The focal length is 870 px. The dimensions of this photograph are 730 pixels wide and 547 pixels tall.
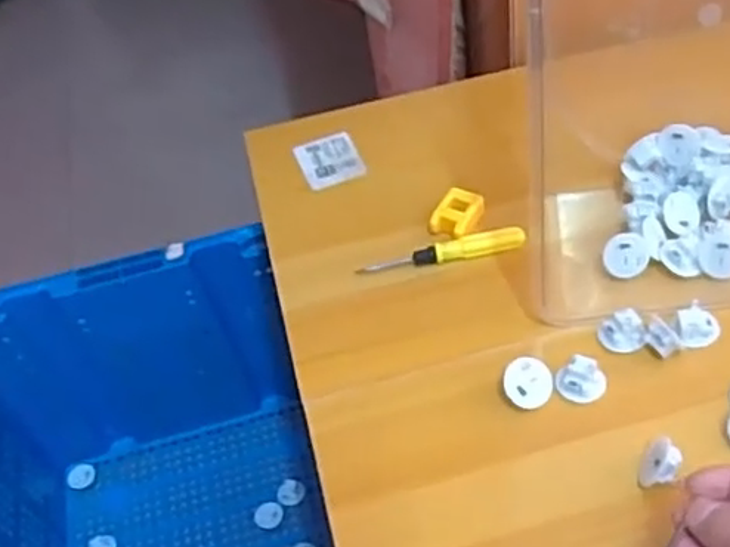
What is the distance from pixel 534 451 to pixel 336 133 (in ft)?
1.17

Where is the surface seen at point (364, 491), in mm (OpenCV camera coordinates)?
(0, 134, 528)

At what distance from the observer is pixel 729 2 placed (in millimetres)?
597

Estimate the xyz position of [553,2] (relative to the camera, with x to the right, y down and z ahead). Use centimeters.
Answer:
(13.1, -18.8, 60.0)

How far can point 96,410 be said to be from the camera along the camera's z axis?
113.7 cm

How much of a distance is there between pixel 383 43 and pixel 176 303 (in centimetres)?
37.0

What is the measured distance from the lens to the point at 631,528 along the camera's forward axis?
49.0 cm

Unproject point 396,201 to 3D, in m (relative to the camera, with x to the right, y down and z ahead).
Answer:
(0.027, -0.057, 0.702)

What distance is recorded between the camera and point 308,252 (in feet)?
2.18

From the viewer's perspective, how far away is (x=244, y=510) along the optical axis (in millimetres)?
1081

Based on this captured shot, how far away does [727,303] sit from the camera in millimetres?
605

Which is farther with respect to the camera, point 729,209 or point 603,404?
point 729,209

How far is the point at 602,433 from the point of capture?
53.4 centimetres

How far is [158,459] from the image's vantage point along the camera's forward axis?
115.5 centimetres

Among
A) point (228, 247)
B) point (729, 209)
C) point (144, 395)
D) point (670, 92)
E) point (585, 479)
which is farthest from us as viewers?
point (144, 395)

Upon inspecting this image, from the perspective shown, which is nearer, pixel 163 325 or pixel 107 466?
pixel 163 325

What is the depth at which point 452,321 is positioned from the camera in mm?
622

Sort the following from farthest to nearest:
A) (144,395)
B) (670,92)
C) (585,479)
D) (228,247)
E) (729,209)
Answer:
1. (144,395)
2. (228,247)
3. (670,92)
4. (729,209)
5. (585,479)

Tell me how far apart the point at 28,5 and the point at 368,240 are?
1.57 metres

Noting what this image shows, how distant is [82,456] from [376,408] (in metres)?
0.71

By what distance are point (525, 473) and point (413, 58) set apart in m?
0.55

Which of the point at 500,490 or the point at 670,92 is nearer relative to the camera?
the point at 500,490

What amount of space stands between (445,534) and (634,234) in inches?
9.90
